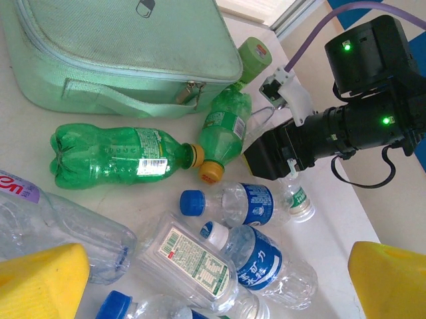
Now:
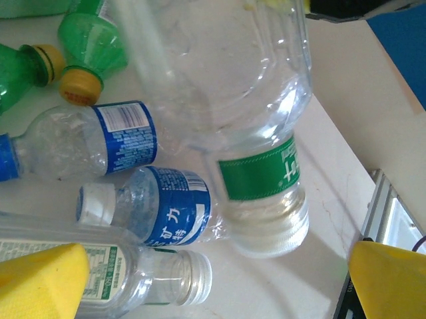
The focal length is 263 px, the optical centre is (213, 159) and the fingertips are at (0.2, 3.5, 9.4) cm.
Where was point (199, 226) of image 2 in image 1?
[273, 272]
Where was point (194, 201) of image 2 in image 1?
[272, 252]
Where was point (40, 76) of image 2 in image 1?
[187, 163]
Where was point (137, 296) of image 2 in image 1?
[228, 304]
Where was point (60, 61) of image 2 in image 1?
[201, 155]
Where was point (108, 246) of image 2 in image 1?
[223, 264]
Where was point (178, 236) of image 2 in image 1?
[259, 275]
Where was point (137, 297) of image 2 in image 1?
[227, 305]
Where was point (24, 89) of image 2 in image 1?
[176, 169]
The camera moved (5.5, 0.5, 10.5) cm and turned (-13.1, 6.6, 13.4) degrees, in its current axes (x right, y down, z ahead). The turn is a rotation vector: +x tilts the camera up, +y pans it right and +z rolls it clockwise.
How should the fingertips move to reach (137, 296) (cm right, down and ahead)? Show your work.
In image 1: (228, 304)
Lens distortion: small
Without the rotation = (228, 304) rotated by (13.1, -6.6, -13.4) degrees = (221, 230)
Disparity in x = 221 - 137 = 84 px
Pixels from centre = 221 - 213 = 8 px
Depth = (focal length * move right - pixels from centre * move ahead) / disparity = (263 * 5.5 - 8 * 10.5) / 84 = (1446.5 - 84) / 84 = 1362.5 / 84 = 16.2 cm
Right of the camera = (x - centre x) * depth / focal length = (137 - 213) * 16.2 / 263 = -4.7 cm
Down from the camera = (y - centre y) * depth / focal length = (296 - 159) * 16.2 / 263 = 8.4 cm
Offset = (right, down, depth) - fingertips = (-4.7, 8.4, 16.2) - (0.2, 3.5, 9.4) = (-4.9, 4.9, 6.8) cm
Is that point where the fingertips would close? no
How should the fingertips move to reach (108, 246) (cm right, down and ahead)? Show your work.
In image 1: (223, 264)
Lens distortion: small
Without the rotation = (223, 264) rotated by (13.1, -6.6, -13.4) degrees = (209, 198)
Disparity in x = 209 - 108 = 101 px
Pixels from centre = 209 - 213 = -4 px
Depth = (focal length * move right - pixels from centre * move ahead) / disparity = (263 * 5.5 - (-4) * 10.5) / 101 = (1446.5 - (-42)) / 101 = 1488.5 / 101 = 14.7 cm
Right of the camera = (x - centre x) * depth / focal length = (108 - 213) * 14.7 / 263 = -5.9 cm
Down from the camera = (y - centre y) * depth / focal length = (246 - 159) * 14.7 / 263 = 4.9 cm
Offset = (right, down, depth) - fingertips = (-5.9, 4.9, 14.7) - (0.2, 3.5, 9.4) = (-6.1, 1.4, 5.3) cm
Is that point where the fingertips would close? no
